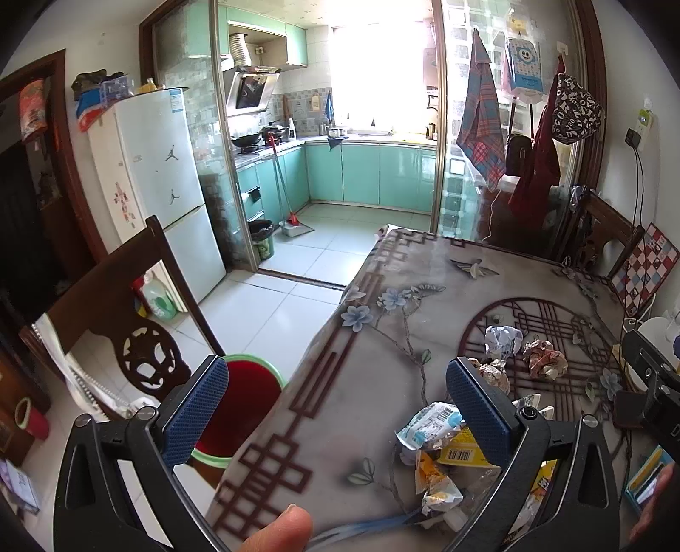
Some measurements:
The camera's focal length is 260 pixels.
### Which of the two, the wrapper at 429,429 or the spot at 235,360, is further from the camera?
spot at 235,360

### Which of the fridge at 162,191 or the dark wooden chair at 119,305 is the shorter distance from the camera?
dark wooden chair

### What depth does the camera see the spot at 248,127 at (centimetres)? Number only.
236.7

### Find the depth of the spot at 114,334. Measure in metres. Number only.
0.398

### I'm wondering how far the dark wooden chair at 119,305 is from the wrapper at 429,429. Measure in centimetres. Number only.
60.9

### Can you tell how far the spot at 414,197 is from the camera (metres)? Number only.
2.504

